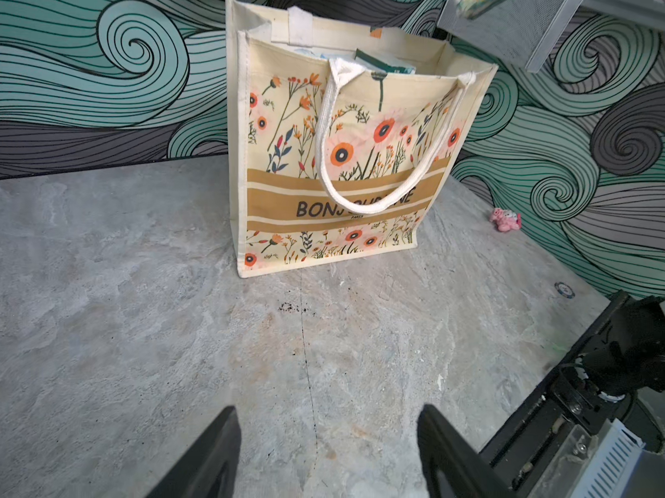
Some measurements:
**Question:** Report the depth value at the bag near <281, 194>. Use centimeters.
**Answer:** 36 centimeters

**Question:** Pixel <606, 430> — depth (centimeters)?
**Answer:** 41 centimeters

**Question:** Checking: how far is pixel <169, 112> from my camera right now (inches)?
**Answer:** 23 inches

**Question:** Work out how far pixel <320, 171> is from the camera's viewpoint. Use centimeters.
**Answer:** 31 centimeters

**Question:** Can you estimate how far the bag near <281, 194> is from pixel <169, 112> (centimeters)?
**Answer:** 42 centimeters

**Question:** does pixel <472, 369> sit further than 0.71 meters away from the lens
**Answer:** no

